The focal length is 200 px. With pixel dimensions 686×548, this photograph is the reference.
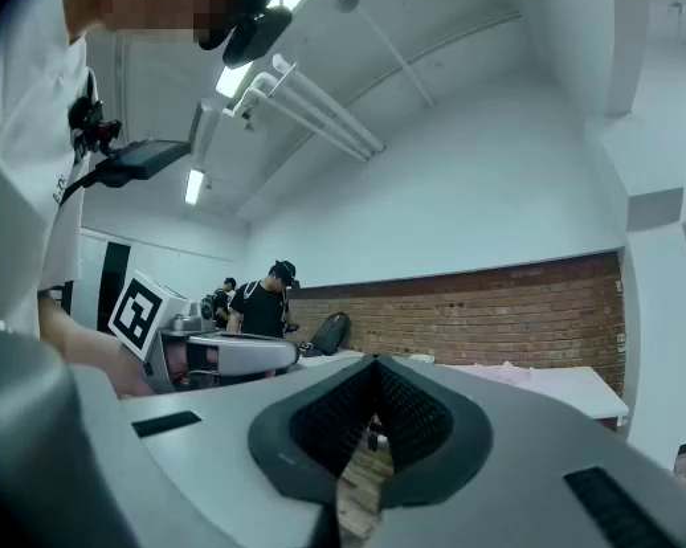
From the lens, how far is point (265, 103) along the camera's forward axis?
1658mm

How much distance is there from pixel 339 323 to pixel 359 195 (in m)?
1.275

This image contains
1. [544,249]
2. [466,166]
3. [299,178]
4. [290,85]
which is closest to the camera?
[544,249]

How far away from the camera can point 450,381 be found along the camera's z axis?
0.081 meters

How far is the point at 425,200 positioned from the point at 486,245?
1.882 feet

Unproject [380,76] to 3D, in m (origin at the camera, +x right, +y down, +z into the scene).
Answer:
(0.260, -1.730, 1.265)

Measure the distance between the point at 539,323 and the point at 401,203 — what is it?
51.43 inches

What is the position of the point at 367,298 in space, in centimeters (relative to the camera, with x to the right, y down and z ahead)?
(22.4, 23.0, 184.0)

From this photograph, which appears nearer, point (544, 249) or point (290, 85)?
point (544, 249)

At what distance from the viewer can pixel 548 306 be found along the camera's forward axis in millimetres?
787

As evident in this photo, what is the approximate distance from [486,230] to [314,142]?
2.132 metres

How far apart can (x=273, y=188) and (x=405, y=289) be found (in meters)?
2.808

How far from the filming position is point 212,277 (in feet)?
12.794

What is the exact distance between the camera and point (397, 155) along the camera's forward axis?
1.598 metres

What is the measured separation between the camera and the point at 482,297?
110.1cm

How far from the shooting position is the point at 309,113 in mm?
1547

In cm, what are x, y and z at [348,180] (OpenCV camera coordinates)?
(4.5, -102.5, 206.6)

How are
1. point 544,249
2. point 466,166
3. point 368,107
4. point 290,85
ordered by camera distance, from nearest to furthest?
point 544,249, point 466,166, point 290,85, point 368,107

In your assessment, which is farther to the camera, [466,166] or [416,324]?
[416,324]

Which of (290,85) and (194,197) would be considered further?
(194,197)

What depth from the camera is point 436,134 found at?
1.311m

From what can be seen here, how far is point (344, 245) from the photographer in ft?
6.434

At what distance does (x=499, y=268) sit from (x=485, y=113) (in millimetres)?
1200
